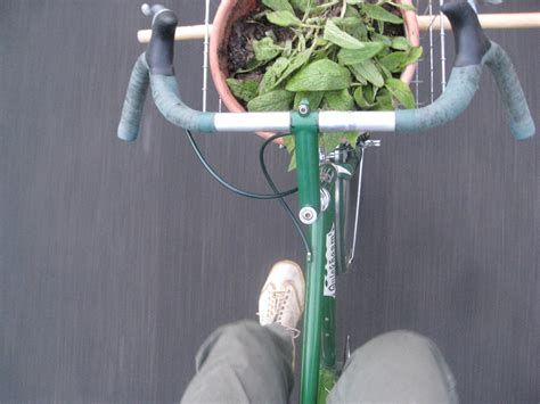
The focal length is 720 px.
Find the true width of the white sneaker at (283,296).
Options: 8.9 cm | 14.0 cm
8.9 cm
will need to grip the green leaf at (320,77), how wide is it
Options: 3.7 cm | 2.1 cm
3.7 cm
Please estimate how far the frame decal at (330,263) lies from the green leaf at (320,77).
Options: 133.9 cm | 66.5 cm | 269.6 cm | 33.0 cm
33.0 cm
